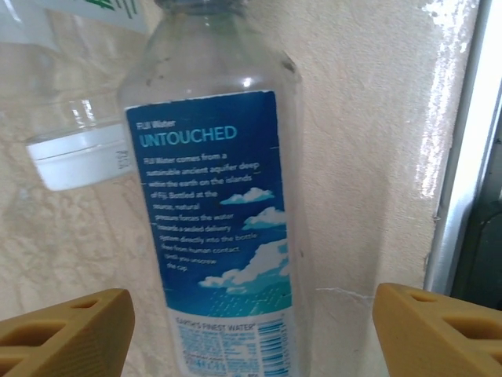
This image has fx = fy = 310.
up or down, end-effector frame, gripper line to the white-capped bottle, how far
up 3.7 cm
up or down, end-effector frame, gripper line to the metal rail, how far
up 3.1 cm
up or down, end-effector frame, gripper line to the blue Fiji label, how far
up 3.4 cm
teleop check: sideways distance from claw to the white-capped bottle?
left 5.6 cm
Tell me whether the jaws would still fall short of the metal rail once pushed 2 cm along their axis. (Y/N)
Y
